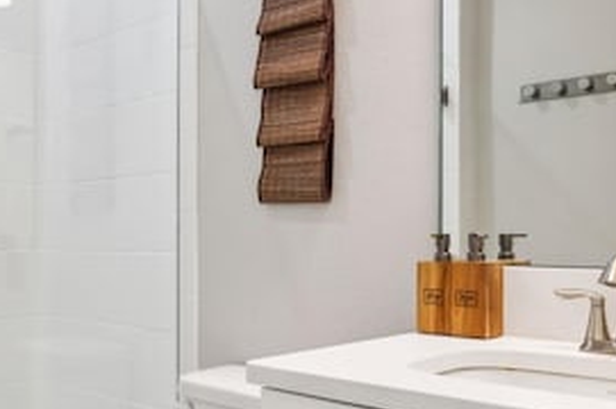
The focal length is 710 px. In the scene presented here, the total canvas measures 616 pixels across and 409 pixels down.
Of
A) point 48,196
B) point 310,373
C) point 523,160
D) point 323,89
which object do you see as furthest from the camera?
point 48,196

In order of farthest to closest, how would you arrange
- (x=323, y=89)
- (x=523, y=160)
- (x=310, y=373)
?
(x=323, y=89) > (x=523, y=160) > (x=310, y=373)

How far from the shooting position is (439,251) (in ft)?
4.17

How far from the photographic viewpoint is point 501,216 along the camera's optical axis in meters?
1.28

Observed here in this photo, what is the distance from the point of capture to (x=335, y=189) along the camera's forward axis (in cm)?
151

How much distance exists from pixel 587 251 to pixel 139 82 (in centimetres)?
121

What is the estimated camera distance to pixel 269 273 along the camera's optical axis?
1.62 metres

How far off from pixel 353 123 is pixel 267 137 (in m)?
0.22

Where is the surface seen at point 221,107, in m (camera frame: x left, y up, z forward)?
(0.21, 0.23, 1.75)

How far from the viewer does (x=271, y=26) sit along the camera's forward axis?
1596 mm

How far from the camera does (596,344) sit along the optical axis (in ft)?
3.57

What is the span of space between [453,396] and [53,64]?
59.6 inches

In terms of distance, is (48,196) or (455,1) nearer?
(455,1)

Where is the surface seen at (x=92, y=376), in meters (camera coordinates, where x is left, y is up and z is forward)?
(0.57, -0.46, 1.85)

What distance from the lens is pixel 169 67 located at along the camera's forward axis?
1862mm

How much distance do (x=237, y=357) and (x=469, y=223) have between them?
2.21 feet

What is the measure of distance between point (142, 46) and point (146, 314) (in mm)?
702

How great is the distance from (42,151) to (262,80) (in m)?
0.65

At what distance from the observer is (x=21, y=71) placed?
185 centimetres

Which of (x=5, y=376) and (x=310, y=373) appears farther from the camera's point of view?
(x=5, y=376)

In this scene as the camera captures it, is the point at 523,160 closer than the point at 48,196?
Yes

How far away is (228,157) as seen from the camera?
173 cm

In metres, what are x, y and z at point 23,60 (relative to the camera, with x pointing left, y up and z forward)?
(0.74, 0.37, 1.85)
